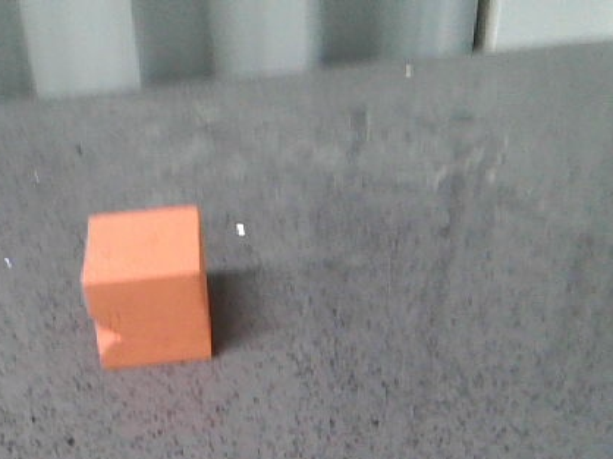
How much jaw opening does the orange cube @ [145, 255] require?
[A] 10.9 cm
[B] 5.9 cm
B
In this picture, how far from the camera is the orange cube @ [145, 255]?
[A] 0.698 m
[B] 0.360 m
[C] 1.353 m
B
